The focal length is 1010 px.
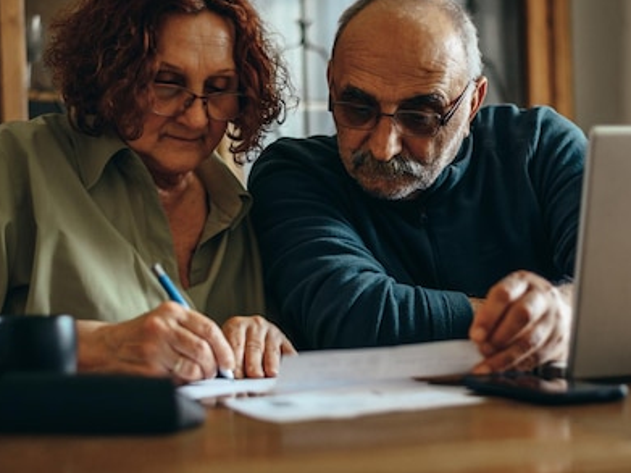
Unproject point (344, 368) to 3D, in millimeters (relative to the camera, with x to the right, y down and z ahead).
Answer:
(31, 139, 1065)

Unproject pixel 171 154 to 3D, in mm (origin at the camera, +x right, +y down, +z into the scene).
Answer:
(-236, -135, 1701)

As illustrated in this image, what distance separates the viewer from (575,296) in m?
0.98

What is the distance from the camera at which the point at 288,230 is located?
5.46ft

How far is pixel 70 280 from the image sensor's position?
1.52 m

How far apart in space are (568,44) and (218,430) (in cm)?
288

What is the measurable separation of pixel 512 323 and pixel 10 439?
0.55m

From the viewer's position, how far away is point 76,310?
1.51 m

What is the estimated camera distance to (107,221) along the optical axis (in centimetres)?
159

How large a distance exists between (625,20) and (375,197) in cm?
213

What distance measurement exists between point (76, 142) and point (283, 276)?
403 millimetres

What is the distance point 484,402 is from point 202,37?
994 mm

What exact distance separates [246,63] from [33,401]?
1.06 m

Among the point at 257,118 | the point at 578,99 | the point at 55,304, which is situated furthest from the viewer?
the point at 578,99

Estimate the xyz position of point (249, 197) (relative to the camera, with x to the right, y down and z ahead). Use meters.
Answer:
(-0.11, -0.07, 1.76)

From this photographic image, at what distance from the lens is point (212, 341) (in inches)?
45.0

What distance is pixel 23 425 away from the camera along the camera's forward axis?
0.81m

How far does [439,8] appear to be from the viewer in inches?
70.5

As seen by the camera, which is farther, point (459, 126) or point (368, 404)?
point (459, 126)

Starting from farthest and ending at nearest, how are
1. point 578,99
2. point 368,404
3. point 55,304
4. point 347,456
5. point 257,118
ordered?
point 578,99
point 257,118
point 55,304
point 368,404
point 347,456

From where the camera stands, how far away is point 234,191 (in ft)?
5.78

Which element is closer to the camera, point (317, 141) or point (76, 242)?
point (76, 242)

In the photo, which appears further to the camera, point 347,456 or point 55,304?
point 55,304
